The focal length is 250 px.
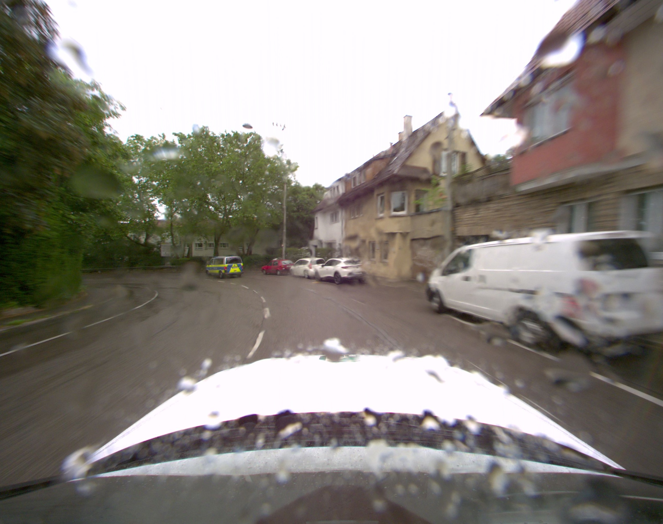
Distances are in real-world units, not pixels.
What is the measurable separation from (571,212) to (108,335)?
12.7 metres

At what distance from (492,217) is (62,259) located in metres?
17.5

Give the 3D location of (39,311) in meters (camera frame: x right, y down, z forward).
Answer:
(-10.95, 1.84, 9.14)

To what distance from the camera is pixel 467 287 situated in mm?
5492

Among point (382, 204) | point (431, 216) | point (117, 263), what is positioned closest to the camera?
point (431, 216)

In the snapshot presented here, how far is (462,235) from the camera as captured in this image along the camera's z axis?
10.9 meters

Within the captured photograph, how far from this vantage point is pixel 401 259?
1477cm

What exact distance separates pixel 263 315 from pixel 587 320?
6902 millimetres

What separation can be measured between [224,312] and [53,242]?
316 inches

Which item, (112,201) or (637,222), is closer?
(637,222)

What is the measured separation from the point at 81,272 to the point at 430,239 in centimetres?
1754

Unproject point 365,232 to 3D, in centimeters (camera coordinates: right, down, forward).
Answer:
(217, -203, 1852)

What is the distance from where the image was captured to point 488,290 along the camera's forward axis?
16.1ft

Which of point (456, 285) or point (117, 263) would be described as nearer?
point (456, 285)

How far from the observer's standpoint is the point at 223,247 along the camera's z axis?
41959mm

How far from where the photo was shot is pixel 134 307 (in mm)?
9754

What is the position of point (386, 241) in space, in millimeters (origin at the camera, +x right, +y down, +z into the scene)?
(3256, -1212, 16017)

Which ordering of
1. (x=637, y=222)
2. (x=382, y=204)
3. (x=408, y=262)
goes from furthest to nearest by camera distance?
(x=382, y=204) > (x=408, y=262) > (x=637, y=222)

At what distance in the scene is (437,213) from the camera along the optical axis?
12182 millimetres

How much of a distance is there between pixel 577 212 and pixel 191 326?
10727 millimetres

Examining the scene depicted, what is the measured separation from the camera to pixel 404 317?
6280mm

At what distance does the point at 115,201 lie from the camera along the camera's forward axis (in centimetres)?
1287

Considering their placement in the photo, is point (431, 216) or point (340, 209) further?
point (340, 209)
